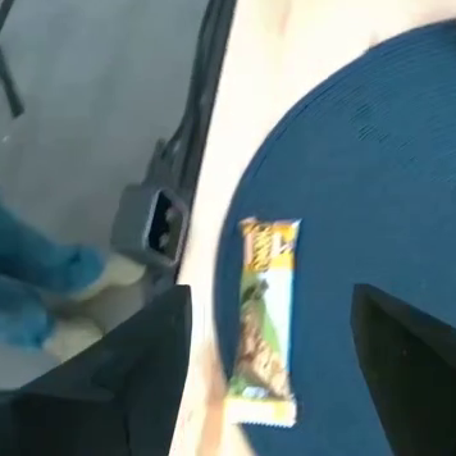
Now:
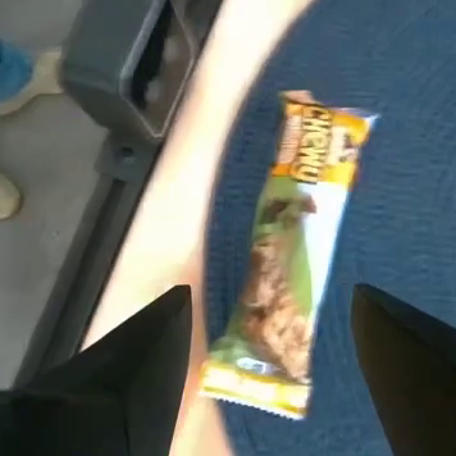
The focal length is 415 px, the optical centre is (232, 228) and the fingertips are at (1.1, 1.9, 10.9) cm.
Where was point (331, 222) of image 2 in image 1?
[284, 292]
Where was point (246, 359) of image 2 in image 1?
[248, 388]
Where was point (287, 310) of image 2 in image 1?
[265, 351]
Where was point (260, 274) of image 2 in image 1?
[246, 333]
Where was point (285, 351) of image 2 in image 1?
[269, 378]
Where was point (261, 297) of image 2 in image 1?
[249, 347]
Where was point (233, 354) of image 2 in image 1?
[240, 387]
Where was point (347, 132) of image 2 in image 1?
[282, 235]
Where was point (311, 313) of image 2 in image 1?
[282, 350]
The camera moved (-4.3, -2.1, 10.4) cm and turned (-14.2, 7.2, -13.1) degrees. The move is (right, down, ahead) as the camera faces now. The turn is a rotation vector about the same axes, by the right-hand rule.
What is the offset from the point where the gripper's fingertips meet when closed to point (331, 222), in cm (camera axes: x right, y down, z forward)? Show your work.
Same point in image 1: (284, 292)
Lens distortion: small
Without the rotation = (284, 292) rotated by (14.2, -7.2, 13.1) degrees = (228, 193)
Disparity in x = 228 − 331 = -103 px
Pixels from centre = 228 − 232 = -4 px
Depth = (focal length × move right − pixels from centre × move ahead) ÷ disparity = (415 × (-4.3) − (-4) × 10.4) ÷ (-103) = (-1784.5 − (-41.6)) ÷ (-103) = -1742.9 ÷ (-103) = 16.9 cm
Right of the camera = (x − centre x) × depth ÷ focal length = (331 − 232) × 16.9 ÷ 415 = 4.0 cm
Down from the camera = (y − centre y) × depth ÷ focal length = (222 − 228) × 16.9 ÷ 415 = -0.2 cm
From the fingertips = (right, down, depth) − fingertips = (4.0, -0.2, 16.9) − (1.1, 1.9, 10.9) = (2.9, -2.1, 6.0) cm
Between the fingers? no
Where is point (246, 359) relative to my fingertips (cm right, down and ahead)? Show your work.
Same point in image 1: (248, 388)
Lens distortion: small
Without the rotation = (248, 388) rotated by (14.2, -7.2, 13.1) degrees = (173, 273)
Disparity in y = 273 − 359 = -86 px
Pixels from centre = 273 − 228 = 45 px
Depth = (focal length × move down − pixels from centre × move ahead) ÷ disparity = (415 × (-2.1) − 45 × 10.4) ÷ (-86) = (-871.5 − 468) ÷ (-86) = -1339.5 ÷ (-86) = 15.6 cm
Right of the camera = (x − centre x) × depth ÷ focal length = (246 − 232) × 15.6 ÷ 415 = 0.5 cm
Down from the camera = (y − centre y) × depth ÷ focal length = (359 − 228) × 15.6 ÷ 415 = 4.9 cm
From the fingertips = (right, down, depth) − fingertips = (0.5, 4.9, 15.6) − (1.1, 1.9, 10.9) = (-0.6, 3.0, 4.7) cm
Between the fingers? no
